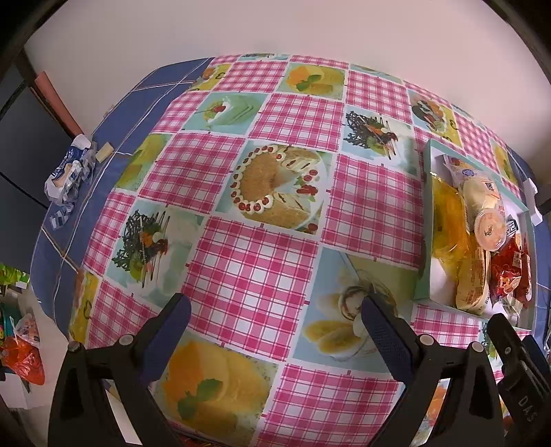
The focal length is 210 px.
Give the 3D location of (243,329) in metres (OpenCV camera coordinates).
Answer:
(-0.030, 0.088, 0.185)

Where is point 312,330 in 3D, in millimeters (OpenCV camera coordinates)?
(35, 88, 181)

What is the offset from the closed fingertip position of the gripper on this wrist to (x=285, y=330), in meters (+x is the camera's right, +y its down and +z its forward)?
(0.010, 0.053, 0.052)

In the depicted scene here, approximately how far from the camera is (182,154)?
10.44 inches

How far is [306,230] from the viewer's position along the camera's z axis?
0.705 ft

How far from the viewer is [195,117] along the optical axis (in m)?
0.295

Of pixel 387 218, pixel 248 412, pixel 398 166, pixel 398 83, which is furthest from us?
pixel 398 83

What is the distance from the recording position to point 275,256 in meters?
0.208

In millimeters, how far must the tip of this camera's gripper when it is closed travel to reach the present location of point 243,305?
76

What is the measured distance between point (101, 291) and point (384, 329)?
30.7cm

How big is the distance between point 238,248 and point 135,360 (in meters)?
0.162

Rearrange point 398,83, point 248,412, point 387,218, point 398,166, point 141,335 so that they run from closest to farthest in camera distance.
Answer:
point 141,335 < point 248,412 < point 387,218 < point 398,166 < point 398,83

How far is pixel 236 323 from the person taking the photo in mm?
187

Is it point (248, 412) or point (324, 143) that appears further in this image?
point (324, 143)

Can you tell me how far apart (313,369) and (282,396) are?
4.0 centimetres

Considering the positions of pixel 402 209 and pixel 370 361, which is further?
pixel 402 209

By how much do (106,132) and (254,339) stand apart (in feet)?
1.706

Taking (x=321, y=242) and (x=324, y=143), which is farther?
(x=324, y=143)

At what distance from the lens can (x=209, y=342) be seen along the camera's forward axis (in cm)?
18.0

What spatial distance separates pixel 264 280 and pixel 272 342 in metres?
0.062

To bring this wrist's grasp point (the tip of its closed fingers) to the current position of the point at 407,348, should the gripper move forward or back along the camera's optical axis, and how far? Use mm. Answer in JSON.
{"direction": "back", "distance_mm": 68}

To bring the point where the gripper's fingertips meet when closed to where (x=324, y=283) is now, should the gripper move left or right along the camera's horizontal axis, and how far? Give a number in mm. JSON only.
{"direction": "right", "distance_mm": 48}

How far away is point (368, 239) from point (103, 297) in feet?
1.088

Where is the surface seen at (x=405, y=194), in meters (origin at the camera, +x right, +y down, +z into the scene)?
(0.162, -0.051, 0.223)

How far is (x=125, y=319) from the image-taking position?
0.626ft

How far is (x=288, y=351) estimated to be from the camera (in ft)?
0.573

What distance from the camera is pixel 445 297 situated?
0.174 meters
